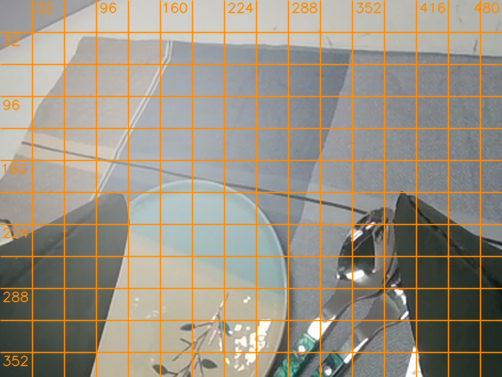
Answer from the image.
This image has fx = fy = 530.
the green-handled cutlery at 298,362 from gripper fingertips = 22.8 cm.
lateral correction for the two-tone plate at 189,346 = Left.
